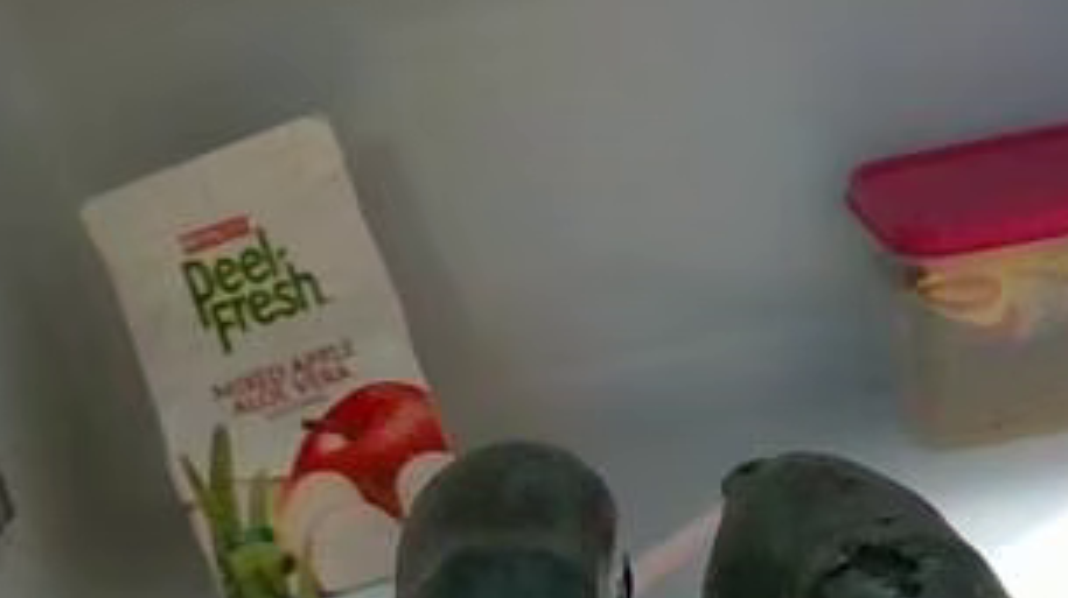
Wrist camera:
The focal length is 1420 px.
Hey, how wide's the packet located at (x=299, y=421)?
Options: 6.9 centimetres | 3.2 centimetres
6.9 centimetres

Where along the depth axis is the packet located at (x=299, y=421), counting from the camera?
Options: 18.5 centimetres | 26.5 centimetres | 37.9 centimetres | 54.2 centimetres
37.9 centimetres

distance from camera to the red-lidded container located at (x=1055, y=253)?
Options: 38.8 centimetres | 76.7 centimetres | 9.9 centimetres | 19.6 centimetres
38.8 centimetres

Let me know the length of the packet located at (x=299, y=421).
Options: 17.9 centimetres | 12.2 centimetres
12.2 centimetres

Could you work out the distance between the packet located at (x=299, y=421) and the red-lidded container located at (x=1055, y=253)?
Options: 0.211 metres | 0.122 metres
0.211 metres

